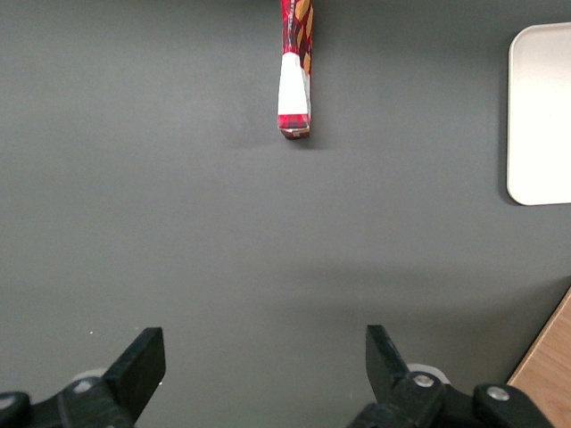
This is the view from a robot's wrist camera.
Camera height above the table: 55.9 cm.
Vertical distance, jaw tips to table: 40.4 cm.
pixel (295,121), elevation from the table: 10.4 cm.
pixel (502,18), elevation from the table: 0.0 cm.
